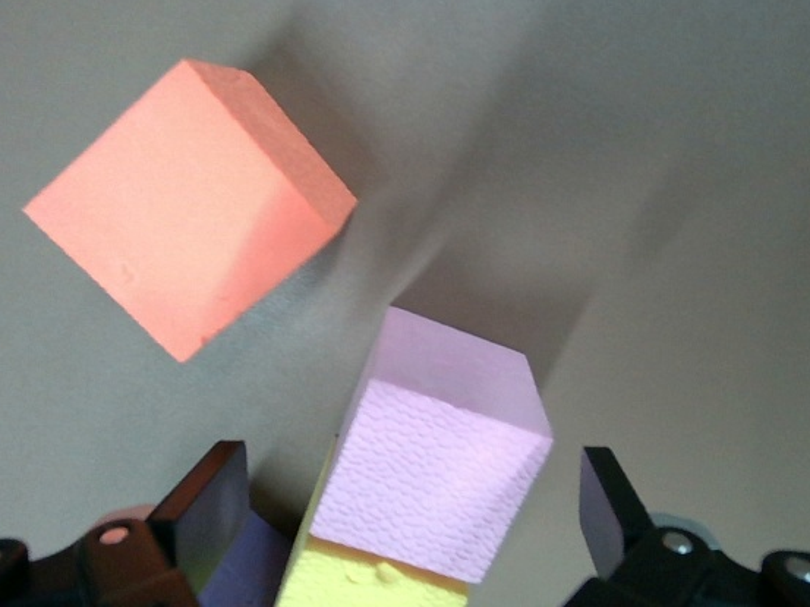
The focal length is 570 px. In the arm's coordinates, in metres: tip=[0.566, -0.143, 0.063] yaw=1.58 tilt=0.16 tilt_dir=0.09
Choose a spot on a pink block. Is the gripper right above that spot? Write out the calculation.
Pink block: pixel (447, 437)
Where the gripper would land: (415, 460)
Offset right in the picture ~ 0.010 m
Offset up in the picture ~ 0.008 m
Picture right, in the arm's axes = (cos(yaw), sin(yaw)) = (cos(1.58), sin(1.58)) = (-0.009, 1.000)
Picture up, in the arm's axes = (-sin(yaw), cos(yaw)) = (-1.000, -0.009)
Move = offset right * picture right + offset up * picture up = 0.010 * (-0.009, 1.000) + 0.008 * (-1.000, -0.009) = (-0.008, 0.010) m
Target = tip + move = (0.566, -0.143) + (-0.008, 0.010) = (0.558, -0.133) m
Distance to move = sqrt((-0.008)**2 + 0.010**2) = 0.013 m
Lined up (within 0.02 m)? 0.013 < 0.02, so yes
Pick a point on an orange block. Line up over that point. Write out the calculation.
Orange block: pixel (202, 197)
Where the gripper would land: (415, 460)
Offset right in the picture ~ -0.054 m
Offset up in the picture ~ 0.082 m
Picture right, in the arm's axes = (cos(yaw), sin(yaw)) = (cos(1.58), sin(1.58)) = (-0.009, 1.000)
Picture up, in the arm's axes = (-sin(yaw), cos(yaw)) = (-1.000, -0.009)
Move = offset right * picture right + offset up * picture up = -0.054 * (-0.009, 1.000) + 0.082 * (-1.000, -0.009) = (-0.082, -0.055) m
Target = tip + move = (0.566, -0.143) + (-0.082, -0.055) = (0.484, -0.198) m
Distance to move = sqrt((-0.082)**2 + (-0.055)**2) = 0.099 m
Already lined up (within 0.02 m)? 0.099 >= 0.02, so no
